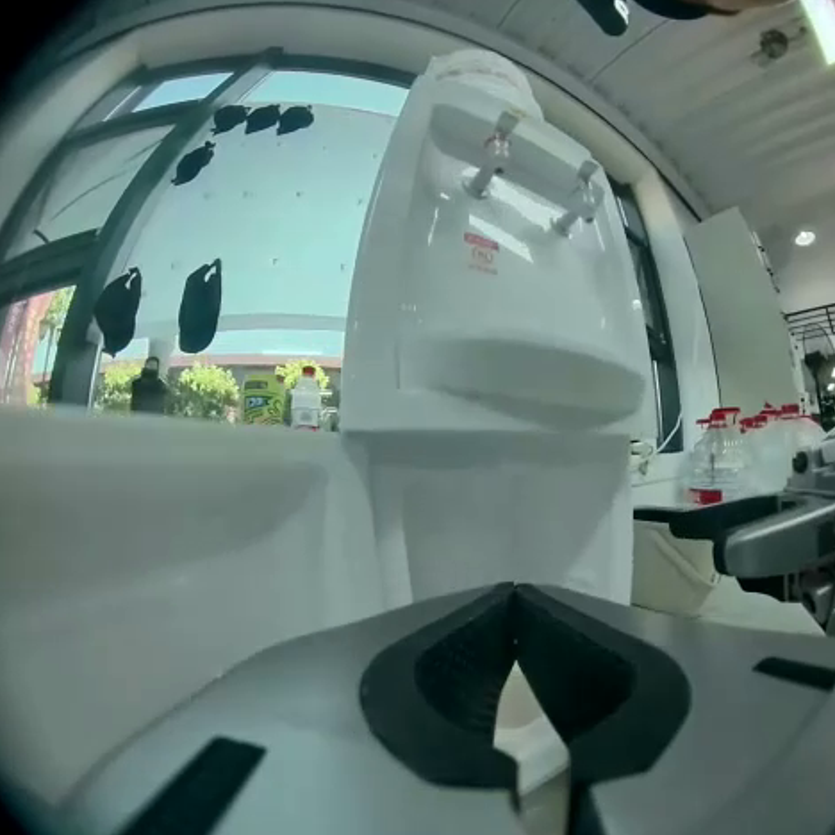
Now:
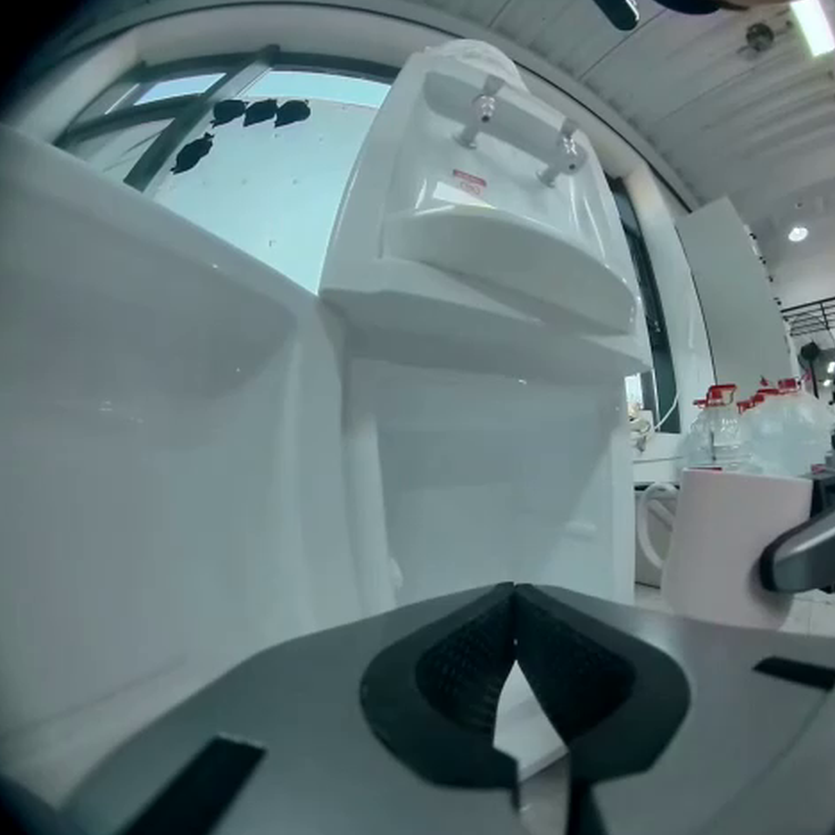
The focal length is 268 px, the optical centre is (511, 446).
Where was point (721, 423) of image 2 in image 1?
[723, 445]
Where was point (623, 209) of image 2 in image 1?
[630, 218]
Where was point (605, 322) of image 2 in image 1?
[613, 408]
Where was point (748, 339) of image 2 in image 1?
[753, 356]
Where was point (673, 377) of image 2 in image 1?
[677, 392]
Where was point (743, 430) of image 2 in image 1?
[744, 454]
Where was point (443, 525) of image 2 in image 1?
[455, 569]
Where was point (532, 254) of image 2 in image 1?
[547, 370]
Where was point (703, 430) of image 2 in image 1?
[705, 452]
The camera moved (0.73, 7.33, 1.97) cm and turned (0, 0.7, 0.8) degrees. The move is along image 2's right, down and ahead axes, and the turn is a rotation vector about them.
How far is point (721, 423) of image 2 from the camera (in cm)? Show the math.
Match in image 1: (723, 445)
Lens distortion: too large to triangulate
Estimated depth ~ 80.8 cm
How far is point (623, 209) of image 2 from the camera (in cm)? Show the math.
Match in image 1: (630, 218)
Lens distortion: too large to triangulate
Estimated depth ~ 168.0 cm
